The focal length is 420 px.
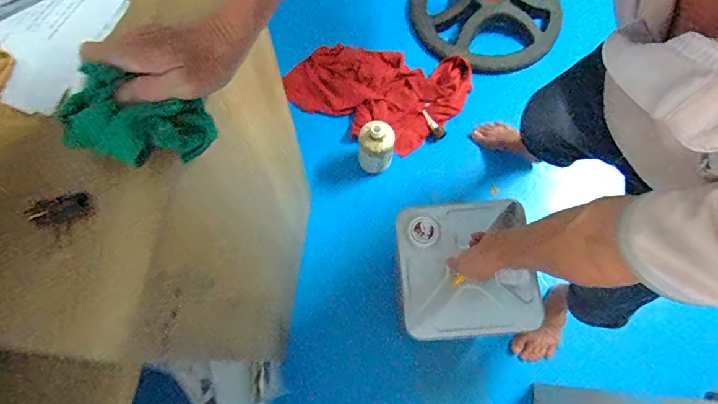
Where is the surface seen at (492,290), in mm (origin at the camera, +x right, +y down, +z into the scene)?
(239, 158, 758)

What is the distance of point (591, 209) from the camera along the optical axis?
1.293ft

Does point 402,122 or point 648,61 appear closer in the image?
point 648,61

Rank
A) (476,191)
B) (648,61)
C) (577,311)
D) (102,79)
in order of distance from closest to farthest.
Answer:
(648,61) < (102,79) < (577,311) < (476,191)

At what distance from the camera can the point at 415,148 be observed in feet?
4.30

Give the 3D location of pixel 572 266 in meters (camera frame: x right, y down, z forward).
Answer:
(0.204, 0.061, 0.404)

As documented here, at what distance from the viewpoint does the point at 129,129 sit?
34.9 cm

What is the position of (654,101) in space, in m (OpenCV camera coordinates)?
(0.130, -0.044, 0.187)

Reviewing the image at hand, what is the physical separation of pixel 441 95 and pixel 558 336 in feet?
2.51

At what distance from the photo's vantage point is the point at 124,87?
0.34 m

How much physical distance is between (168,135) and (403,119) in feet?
3.32

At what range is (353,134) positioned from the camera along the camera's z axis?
4.287 feet

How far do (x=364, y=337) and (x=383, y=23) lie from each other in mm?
997

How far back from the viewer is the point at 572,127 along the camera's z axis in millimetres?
759

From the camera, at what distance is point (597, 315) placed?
802 millimetres

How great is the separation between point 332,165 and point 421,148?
28.2 centimetres

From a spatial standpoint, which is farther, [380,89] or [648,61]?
[380,89]

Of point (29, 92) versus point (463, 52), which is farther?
point (463, 52)

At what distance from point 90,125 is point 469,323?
64.1 cm

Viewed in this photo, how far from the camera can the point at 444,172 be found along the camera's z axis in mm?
1306

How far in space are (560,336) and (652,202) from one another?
0.93 m

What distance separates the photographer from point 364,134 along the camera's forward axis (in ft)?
3.69

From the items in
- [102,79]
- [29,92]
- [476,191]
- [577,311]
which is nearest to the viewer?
[102,79]
